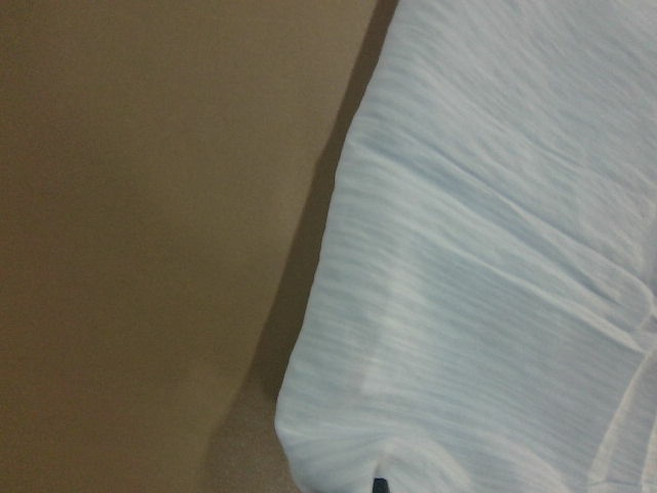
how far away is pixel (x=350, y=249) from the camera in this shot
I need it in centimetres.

17.0 centimetres

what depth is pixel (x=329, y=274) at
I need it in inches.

6.7 inches

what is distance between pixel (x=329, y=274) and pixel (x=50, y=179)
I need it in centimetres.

9.3 centimetres

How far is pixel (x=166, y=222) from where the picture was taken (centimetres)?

15.6 centimetres

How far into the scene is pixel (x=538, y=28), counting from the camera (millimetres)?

191 millimetres

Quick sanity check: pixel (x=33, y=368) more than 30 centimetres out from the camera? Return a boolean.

false

